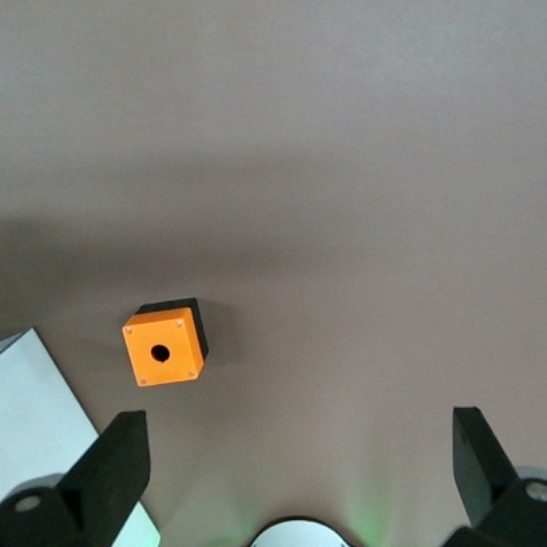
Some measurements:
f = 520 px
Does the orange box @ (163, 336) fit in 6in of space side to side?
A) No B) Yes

B

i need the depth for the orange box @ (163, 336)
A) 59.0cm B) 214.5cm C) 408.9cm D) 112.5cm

A

